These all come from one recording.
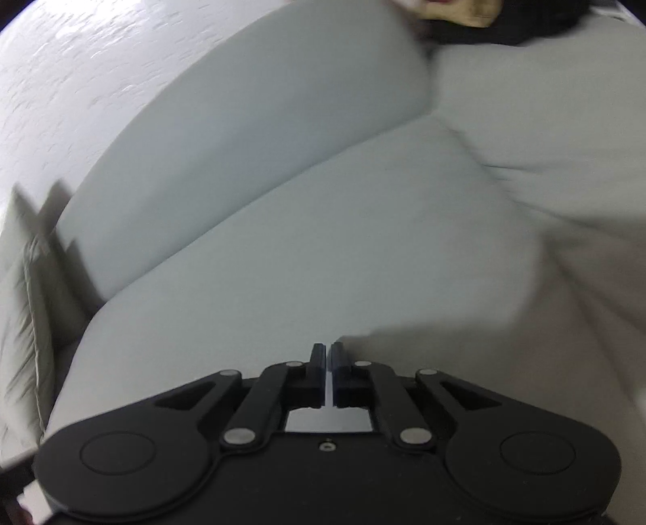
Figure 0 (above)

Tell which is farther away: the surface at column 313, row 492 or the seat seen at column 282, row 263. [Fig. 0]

Of the surface at column 313, row 492 and the seat seen at column 282, row 263, the more remote from the camera is the seat seen at column 282, row 263.

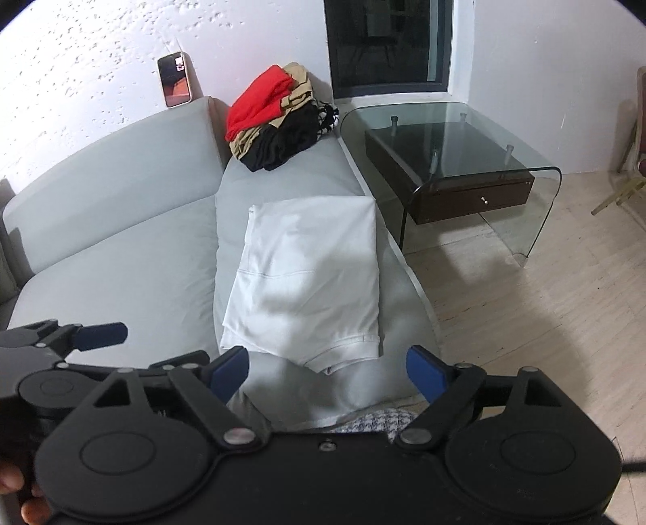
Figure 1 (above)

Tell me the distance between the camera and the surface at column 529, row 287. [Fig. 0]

The surface at column 529, row 287 has a depth from the camera of 11.7 cm.

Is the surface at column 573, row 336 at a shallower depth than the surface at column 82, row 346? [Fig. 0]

yes

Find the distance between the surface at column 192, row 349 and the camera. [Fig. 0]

The distance between the lens and the surface at column 192, row 349 is 22.2 cm.

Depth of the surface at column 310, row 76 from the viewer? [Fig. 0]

The surface at column 310, row 76 appears at a camera distance of 32.0 cm.

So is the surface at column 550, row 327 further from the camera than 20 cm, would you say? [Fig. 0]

no

